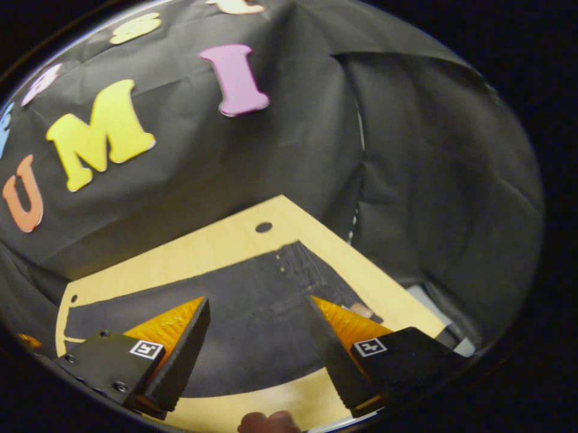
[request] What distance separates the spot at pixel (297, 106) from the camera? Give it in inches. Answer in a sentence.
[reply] The camera is separated from the spot at pixel (297, 106) by 24.3 inches.
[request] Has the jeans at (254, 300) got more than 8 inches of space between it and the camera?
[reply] yes
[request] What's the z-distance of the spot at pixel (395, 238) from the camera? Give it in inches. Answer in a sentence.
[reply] The camera depth at the spot at pixel (395, 238) is 38.6 inches.
